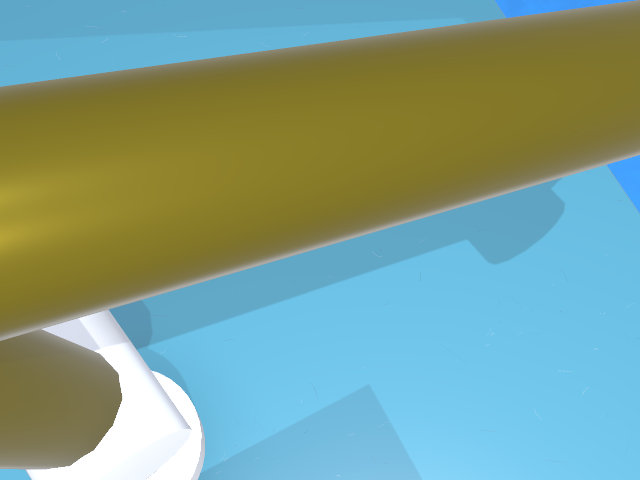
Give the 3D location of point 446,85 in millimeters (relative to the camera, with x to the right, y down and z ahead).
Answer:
(30, -36, 179)

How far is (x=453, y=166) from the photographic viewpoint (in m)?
0.182

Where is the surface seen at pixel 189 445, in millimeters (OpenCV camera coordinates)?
(-70, 111, 412)

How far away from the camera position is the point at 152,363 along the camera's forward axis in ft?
1.520

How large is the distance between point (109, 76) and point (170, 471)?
0.300 meters

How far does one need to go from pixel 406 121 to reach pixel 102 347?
19.2 cm

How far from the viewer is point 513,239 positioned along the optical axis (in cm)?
51.0

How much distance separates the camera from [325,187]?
16.4cm

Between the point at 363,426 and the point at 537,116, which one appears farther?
the point at 363,426

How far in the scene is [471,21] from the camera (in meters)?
0.579

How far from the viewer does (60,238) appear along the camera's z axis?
135mm

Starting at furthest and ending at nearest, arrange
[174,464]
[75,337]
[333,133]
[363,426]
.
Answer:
[363,426] → [174,464] → [75,337] → [333,133]

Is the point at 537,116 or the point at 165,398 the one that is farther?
the point at 165,398

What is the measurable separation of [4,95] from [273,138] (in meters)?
0.051

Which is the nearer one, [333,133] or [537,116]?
[333,133]

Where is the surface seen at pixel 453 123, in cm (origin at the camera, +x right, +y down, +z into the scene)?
(3.1, -2.7, 17.8)

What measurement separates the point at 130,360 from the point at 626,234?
1.152ft

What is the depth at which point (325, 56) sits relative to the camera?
0.172 metres

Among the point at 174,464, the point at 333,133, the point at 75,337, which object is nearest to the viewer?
the point at 333,133

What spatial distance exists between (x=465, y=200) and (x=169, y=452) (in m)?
0.198

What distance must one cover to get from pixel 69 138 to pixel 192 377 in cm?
34.1

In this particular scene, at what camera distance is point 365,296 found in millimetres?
488

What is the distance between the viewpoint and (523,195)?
0.523 meters
